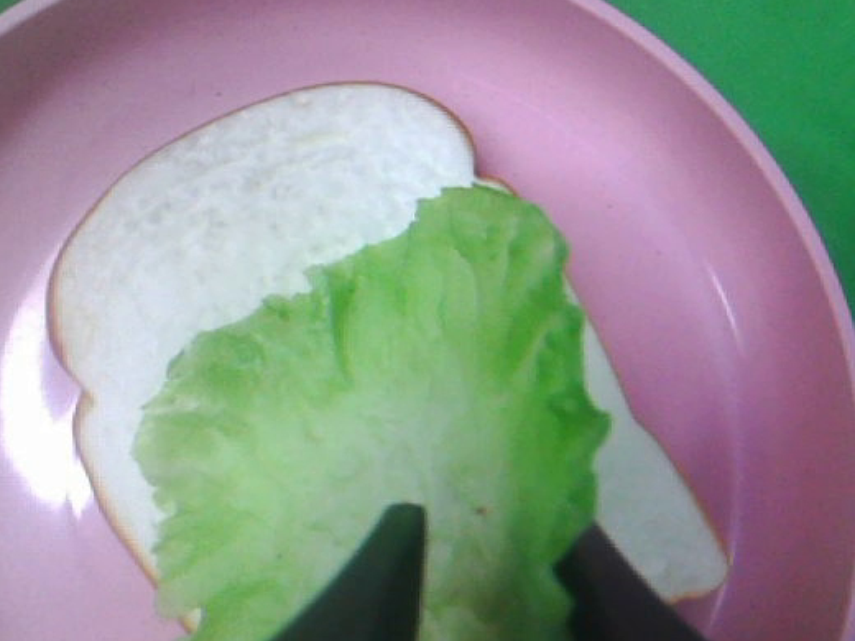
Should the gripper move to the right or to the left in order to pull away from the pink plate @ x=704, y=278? Left
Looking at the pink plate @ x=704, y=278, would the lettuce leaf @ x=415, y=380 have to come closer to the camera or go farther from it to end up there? Farther
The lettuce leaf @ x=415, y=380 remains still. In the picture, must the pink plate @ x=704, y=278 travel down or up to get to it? Down
